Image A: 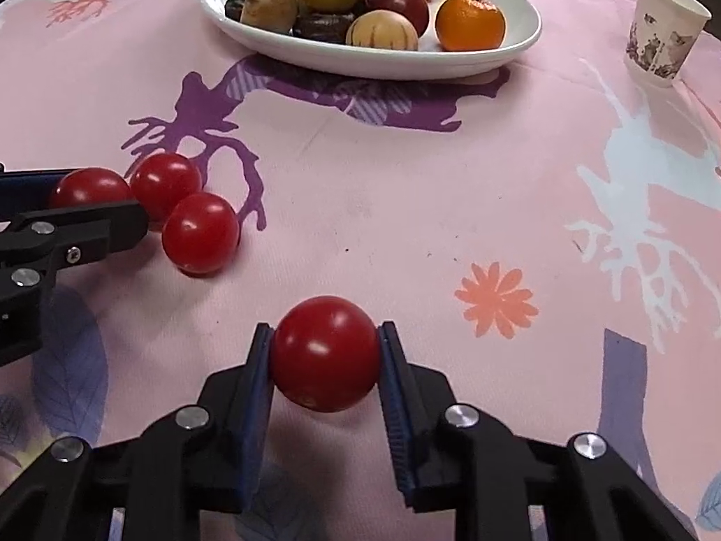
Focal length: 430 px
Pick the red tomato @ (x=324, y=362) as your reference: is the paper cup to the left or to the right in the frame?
right

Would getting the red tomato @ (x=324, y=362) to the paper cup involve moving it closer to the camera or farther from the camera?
farther

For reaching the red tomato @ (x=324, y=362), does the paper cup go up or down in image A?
down

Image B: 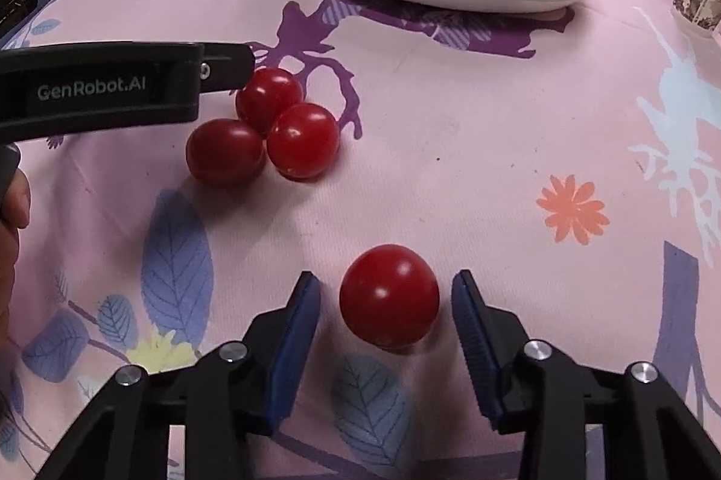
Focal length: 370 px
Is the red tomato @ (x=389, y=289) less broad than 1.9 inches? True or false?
true

